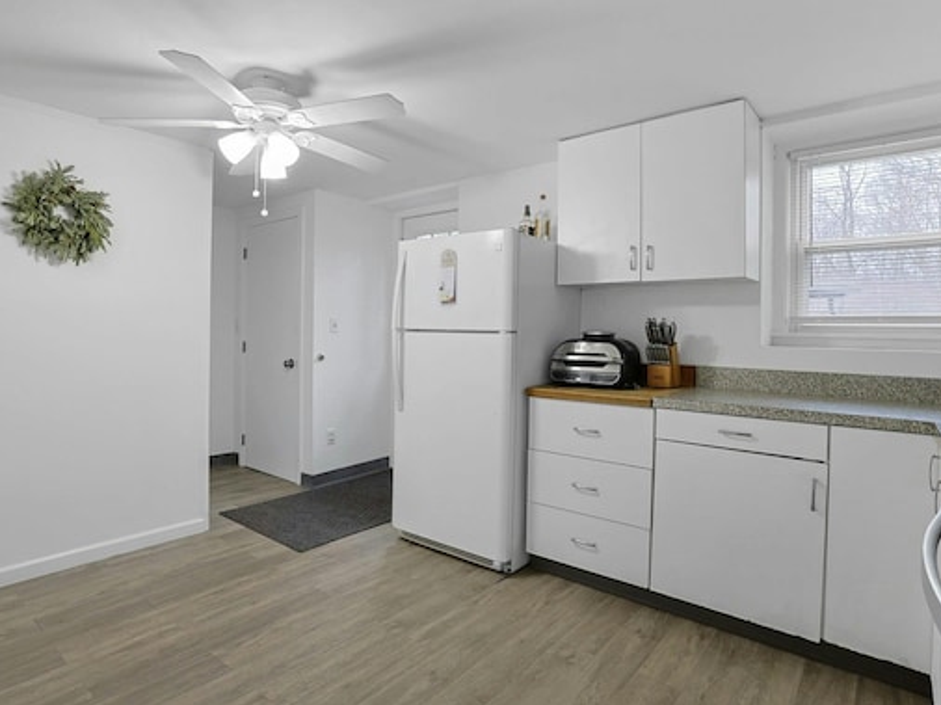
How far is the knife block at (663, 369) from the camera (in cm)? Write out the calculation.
Endpoints: (663, 344), (663, 388)
True size ≈ 21.9 cm
Apparent size = 388 − 344 = 44 px
Focal length ≈ 550 px
Distance = focal length × true size / apparent size = 550 × 21.9 / 44 = 273.8 cm
